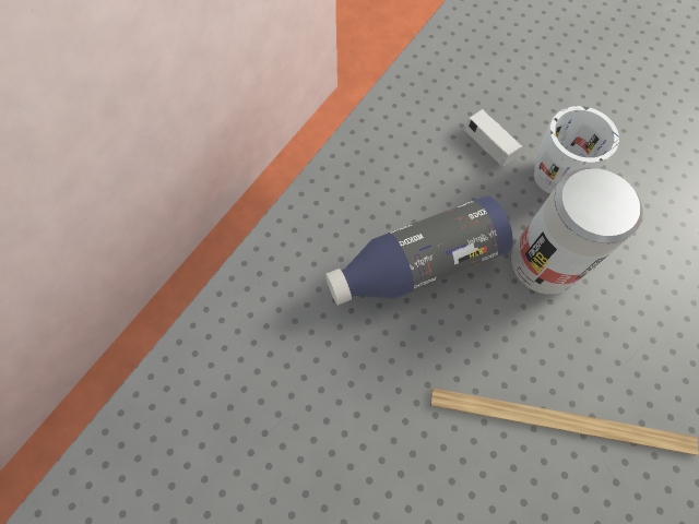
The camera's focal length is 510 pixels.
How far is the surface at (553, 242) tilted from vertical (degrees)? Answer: 0
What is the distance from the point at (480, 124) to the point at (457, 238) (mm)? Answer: 159
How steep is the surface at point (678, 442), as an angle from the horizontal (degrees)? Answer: 0
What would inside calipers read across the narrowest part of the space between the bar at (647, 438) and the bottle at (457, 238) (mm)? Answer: 84
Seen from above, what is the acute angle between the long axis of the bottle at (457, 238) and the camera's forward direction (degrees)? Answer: 66
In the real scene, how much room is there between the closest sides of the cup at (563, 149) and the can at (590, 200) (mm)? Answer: 38
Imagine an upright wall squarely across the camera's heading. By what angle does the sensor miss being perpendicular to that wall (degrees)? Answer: 23
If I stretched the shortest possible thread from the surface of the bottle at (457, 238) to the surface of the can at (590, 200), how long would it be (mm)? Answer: 8
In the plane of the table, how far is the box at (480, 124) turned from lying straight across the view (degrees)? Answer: 53
